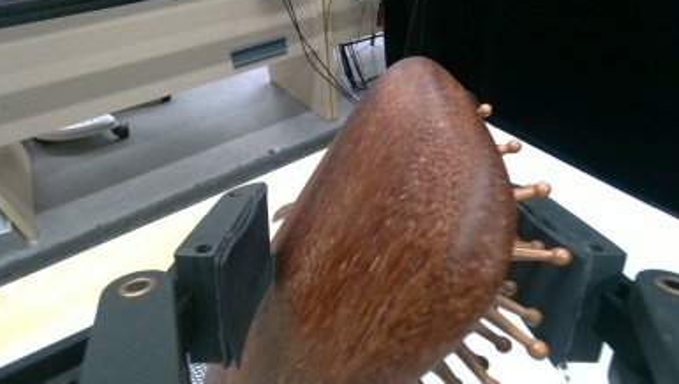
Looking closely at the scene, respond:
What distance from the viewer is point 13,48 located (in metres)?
0.969

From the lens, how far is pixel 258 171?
4.737ft

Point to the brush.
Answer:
[408,240]

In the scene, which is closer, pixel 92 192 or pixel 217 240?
pixel 217 240

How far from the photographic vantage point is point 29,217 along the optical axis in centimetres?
124.8

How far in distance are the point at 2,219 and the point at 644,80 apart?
183.8 centimetres

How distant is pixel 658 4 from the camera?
34.21 inches

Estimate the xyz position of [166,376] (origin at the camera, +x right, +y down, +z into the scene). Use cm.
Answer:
(-2.2, 2.4, 4.9)

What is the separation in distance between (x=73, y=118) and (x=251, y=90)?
937 mm

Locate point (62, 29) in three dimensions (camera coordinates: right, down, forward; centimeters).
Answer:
(-73.4, -43.2, 100.3)

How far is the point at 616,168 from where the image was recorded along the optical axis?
110.9 cm

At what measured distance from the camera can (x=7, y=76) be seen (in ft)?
3.272

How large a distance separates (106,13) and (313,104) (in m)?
0.876

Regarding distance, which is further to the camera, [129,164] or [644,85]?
[129,164]

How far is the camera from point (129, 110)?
6.148 feet

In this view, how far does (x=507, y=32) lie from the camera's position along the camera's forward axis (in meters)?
1.224

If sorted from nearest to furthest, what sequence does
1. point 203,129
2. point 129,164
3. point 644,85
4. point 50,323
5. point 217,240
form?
1. point 217,240
2. point 50,323
3. point 644,85
4. point 129,164
5. point 203,129

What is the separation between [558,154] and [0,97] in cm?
164.6
